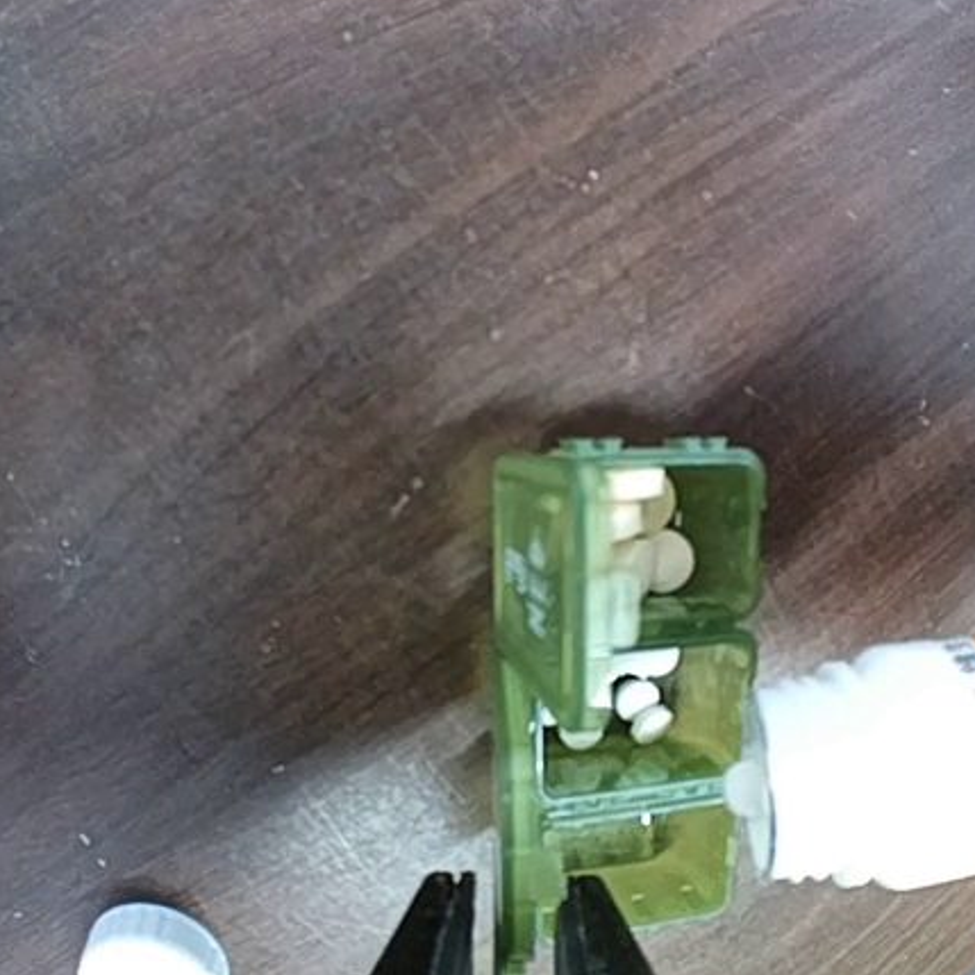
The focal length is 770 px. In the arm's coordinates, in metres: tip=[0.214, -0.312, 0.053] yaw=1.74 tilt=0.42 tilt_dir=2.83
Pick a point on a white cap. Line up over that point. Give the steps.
White cap: at (151, 967)
Where the gripper would land: (505, 882)
Gap right in the image ≈ -0.064 m
Gap up in the image ≈ -0.034 m
Image right, in the arm's axes = (cos(yaw), sin(yaw)) = (cos(1.74), sin(1.74)) = (-0.168, 0.986)
Image up, in the arm's axes = (-sin(yaw), cos(yaw)) = (-0.986, -0.168)
Move = gap right * image right + gap up * image up = -0.064 * (-0.168, 0.986) + (-0.034) * (-0.986, -0.168) = (0.044, -0.057) m
New position = tip + move = (0.214, -0.312) + (0.044, -0.057) = (0.258, -0.369) m
Length of the move = sqrt(0.044^2 + (-0.057)^2) = 0.072 m
Lined up before moving (within 0.02 m)? 0.072 >= 0.02, so no
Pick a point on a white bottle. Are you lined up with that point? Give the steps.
White bottle: at (923, 762)
Where the gripper would land: (505, 882)
Gap right in the image ≈ 0.041 m
Gap up in the image ≈ 0.025 m
Image right, in the arm's axes = (cos(yaw), sin(yaw)) = (cos(1.74), sin(1.74)) = (-0.168, 0.986)
Image up, in the arm's axes = (-sin(yaw), cos(yaw)) = (-0.986, -0.168)
Move = gap right * image right + gap up * image up = 0.041 * (-0.168, 0.986) + 0.025 * (-0.986, -0.168) = (-0.032, 0.036) m
New position = tip + move = (0.214, -0.312) + (-0.032, 0.036) = (0.182, -0.276) m
Length of the move = sqrt((-0.032)^2 + 0.036^2) = 0.048 m
Lined up (within 0.02 m)? 0.048 >= 0.02, so no
